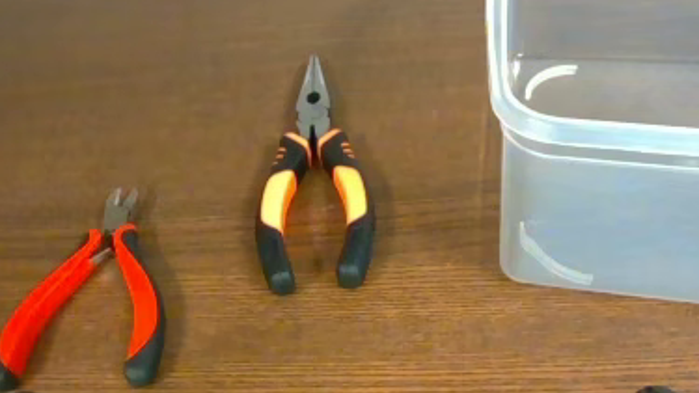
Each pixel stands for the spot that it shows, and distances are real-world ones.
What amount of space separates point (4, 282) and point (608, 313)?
0.270 metres

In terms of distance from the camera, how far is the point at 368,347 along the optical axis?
242mm

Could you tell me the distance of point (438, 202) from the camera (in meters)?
0.290

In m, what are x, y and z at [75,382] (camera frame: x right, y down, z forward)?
(-0.112, 0.076, 0.244)

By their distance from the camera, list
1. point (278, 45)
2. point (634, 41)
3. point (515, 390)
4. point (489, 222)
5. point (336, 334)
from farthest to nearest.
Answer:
1. point (278, 45)
2. point (634, 41)
3. point (489, 222)
4. point (336, 334)
5. point (515, 390)

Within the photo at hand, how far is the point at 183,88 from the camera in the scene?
0.373 metres

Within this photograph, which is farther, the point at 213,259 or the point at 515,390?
the point at 213,259

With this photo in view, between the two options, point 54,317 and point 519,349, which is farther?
point 54,317

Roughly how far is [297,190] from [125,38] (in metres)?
0.205

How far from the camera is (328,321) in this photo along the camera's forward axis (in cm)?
25.2

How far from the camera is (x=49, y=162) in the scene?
339 millimetres

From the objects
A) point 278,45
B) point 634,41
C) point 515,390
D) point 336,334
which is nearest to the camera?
point 515,390

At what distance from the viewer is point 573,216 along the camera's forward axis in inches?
8.78

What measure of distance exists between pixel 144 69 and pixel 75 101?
4.7cm

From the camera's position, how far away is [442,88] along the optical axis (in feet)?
1.142

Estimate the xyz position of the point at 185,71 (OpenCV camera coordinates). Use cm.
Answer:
(-10.5, -7.9, 38.6)

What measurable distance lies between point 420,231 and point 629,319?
94 mm

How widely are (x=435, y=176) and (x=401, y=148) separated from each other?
0.027 metres

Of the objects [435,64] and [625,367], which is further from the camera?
[435,64]

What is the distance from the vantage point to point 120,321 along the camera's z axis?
26.2cm

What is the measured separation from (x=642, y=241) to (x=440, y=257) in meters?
0.082

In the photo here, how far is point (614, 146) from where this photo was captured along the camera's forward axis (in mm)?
189

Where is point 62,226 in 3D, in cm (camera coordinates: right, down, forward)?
(-14.5, 1.5, 30.4)
